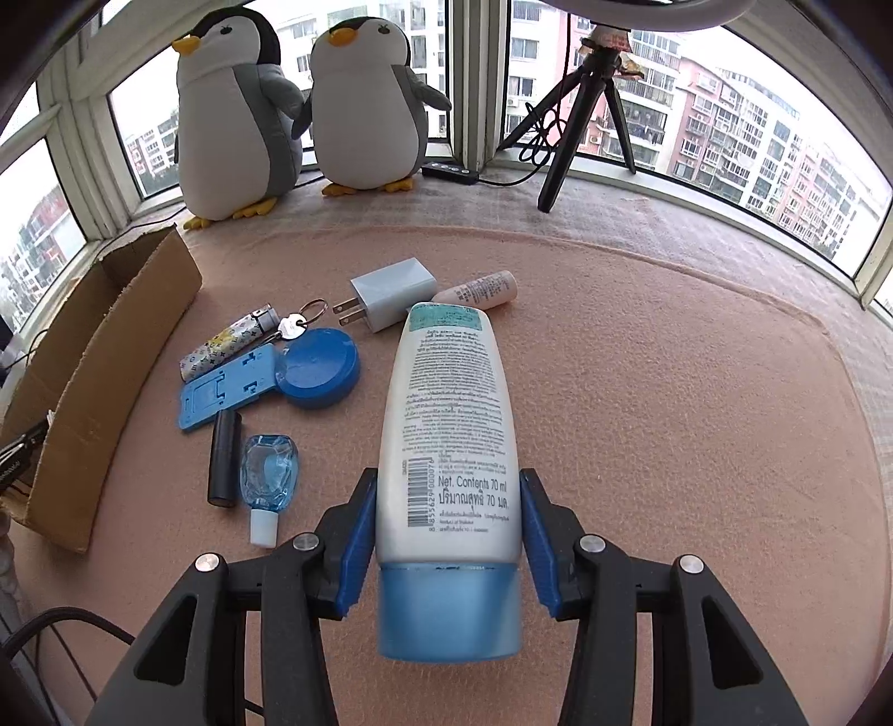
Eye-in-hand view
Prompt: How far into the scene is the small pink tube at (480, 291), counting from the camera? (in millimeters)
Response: Roughly 203 millimeters from the viewpoint.

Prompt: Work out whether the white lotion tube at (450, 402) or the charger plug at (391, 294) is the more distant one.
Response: Farther: the charger plug

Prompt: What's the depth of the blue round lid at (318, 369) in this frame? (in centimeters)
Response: Looks like 17.9 centimeters.

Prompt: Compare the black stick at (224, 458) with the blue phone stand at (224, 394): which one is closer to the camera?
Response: Going with the black stick.

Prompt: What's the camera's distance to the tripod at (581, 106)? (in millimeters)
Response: Around 231 millimeters.

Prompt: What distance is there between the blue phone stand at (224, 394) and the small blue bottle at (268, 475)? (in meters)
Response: They're about 0.073 meters apart.

